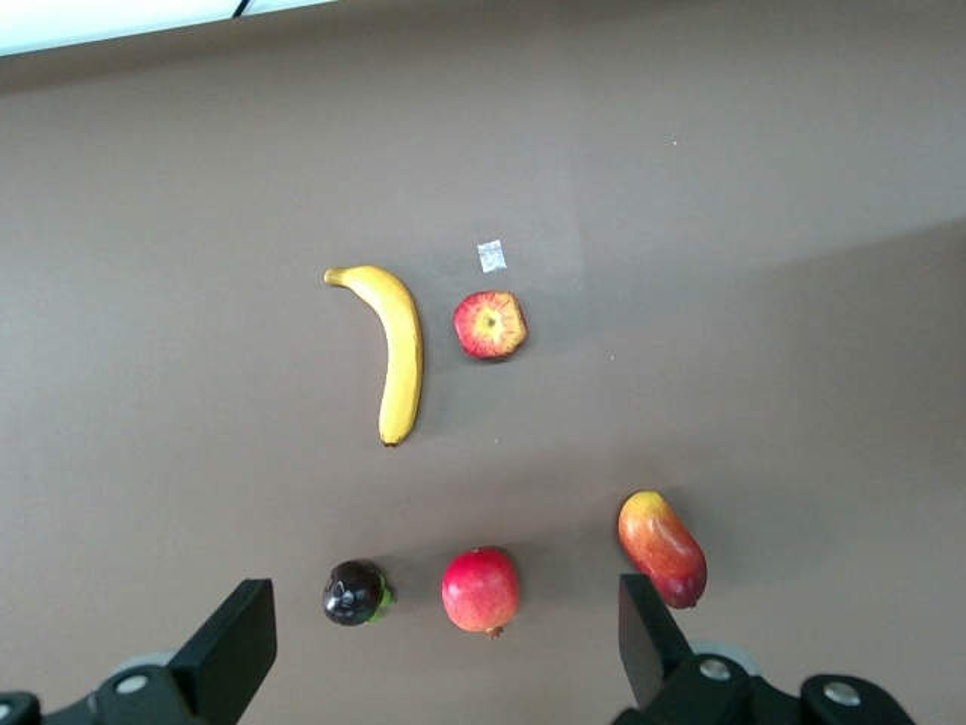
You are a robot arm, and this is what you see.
Say the move that gets the fingers lined up with the apple at (488, 317).
Right by 10 mm, then up by 76 mm
Along the tool's pointing axis, how far past the tip is the banana at (381, 290)?
Approx. 422 mm
The banana at (381, 290), left of the hand or right of it?
Left
how much further forward from the gripper tips to the apple at (488, 317)
Approx. 387 mm
